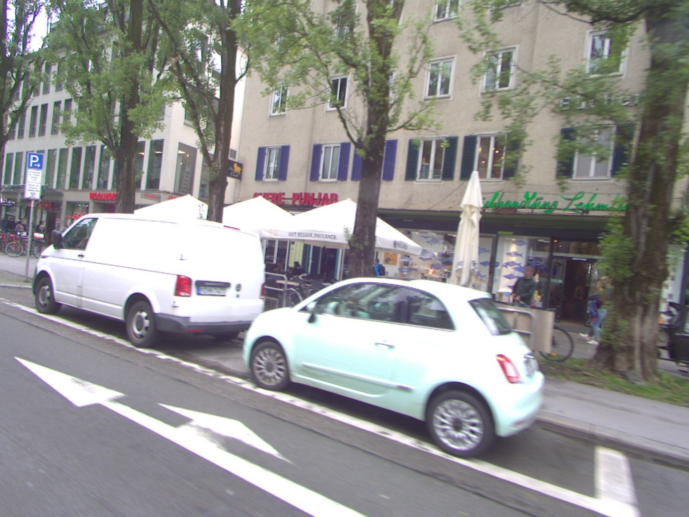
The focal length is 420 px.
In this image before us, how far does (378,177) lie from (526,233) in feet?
21.6

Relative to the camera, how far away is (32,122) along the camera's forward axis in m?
35.6

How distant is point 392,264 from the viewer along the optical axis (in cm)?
1735

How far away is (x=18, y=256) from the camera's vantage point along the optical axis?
19.4 m

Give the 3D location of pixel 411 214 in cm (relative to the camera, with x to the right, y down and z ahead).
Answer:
(259, -165, 1661)

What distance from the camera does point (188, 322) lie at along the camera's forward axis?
5920 millimetres

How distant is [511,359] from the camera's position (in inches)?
152

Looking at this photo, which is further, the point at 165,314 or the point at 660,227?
the point at 660,227

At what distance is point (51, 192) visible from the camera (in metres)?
32.8

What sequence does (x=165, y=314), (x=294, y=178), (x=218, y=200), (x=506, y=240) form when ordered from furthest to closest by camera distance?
(x=294, y=178), (x=506, y=240), (x=218, y=200), (x=165, y=314)

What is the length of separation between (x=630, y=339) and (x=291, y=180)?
616 inches

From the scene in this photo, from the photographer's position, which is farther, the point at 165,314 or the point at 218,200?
the point at 218,200

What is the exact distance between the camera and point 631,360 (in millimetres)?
7456

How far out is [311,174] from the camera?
19863 mm

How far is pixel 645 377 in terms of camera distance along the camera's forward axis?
7362 millimetres

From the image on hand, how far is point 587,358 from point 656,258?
99.8 inches

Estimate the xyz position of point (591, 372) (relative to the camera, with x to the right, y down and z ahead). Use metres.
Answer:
(4.39, 1.94, 7.55)

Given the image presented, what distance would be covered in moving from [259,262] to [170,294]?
1.63 metres

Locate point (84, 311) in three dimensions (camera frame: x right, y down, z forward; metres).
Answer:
(-4.48, 0.88, 7.26)

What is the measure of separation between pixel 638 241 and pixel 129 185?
15.8 metres

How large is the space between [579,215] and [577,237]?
100 centimetres

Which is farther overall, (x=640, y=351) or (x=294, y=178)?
(x=294, y=178)

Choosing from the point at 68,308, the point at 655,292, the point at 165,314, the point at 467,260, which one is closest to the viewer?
the point at 165,314
